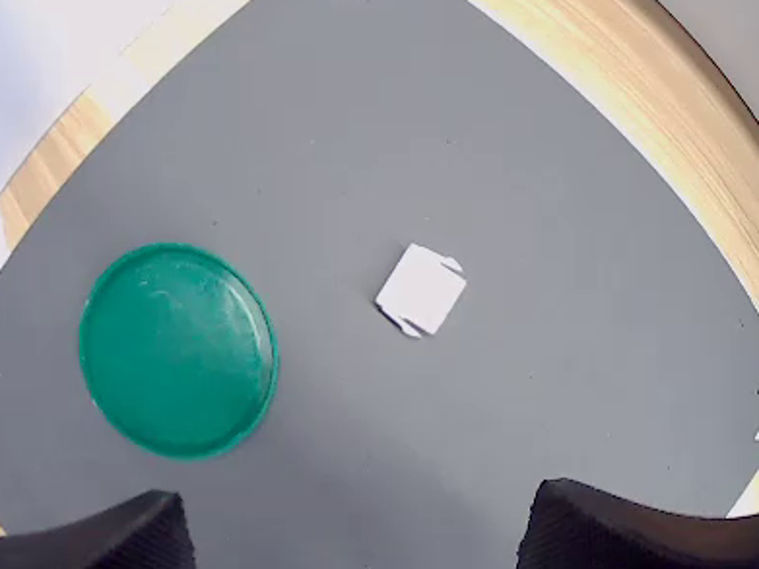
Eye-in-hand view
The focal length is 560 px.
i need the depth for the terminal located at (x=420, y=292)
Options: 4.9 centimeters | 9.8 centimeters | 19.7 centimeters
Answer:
19.7 centimeters
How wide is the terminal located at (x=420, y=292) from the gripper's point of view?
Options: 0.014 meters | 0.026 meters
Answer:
0.026 meters
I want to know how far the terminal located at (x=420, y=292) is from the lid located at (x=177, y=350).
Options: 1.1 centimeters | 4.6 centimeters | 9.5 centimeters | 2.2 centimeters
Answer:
9.5 centimeters
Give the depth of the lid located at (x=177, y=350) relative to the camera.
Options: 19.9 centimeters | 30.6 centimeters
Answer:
19.9 centimeters
